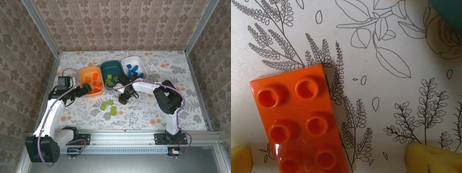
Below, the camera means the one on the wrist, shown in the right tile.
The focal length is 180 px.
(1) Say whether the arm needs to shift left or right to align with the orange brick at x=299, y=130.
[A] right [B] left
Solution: B
